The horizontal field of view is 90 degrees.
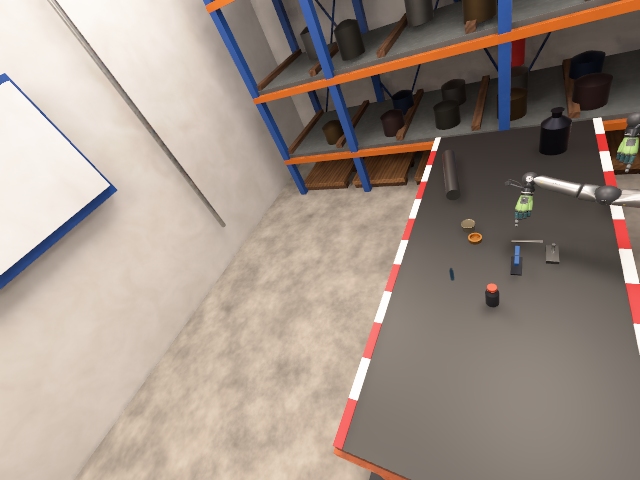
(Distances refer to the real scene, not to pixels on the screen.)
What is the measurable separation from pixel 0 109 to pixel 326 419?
3.28 metres

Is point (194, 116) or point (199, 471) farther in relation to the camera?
point (194, 116)

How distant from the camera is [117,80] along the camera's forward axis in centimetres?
304.3

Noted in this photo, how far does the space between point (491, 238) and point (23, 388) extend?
3.69 metres

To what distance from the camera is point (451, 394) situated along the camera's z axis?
4.887 feet

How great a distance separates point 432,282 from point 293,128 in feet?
13.87

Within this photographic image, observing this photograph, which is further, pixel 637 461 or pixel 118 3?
pixel 118 3

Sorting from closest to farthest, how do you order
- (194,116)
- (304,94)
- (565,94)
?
1. (565,94)
2. (194,116)
3. (304,94)

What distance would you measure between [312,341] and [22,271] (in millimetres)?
2423

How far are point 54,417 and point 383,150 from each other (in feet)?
13.40

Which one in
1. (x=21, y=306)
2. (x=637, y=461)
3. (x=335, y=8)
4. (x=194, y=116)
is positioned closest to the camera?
(x=637, y=461)

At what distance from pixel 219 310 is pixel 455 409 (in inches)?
114.74

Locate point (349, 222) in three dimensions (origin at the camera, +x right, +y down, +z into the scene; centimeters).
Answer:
(37.0, -22.0, 400.6)

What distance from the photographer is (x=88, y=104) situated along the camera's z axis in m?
2.85

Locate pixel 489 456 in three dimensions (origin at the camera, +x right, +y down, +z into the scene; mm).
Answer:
(683, 872, 1285)

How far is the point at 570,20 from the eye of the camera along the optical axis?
2317mm

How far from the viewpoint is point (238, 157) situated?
172.57 inches

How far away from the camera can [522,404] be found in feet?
4.48

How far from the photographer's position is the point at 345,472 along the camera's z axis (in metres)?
2.16

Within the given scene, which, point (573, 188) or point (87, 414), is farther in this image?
point (87, 414)

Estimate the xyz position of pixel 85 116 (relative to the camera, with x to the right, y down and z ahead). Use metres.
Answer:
(-2.081, -1.096, 2.832)

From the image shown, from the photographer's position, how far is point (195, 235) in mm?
3848

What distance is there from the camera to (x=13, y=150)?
2.34 m
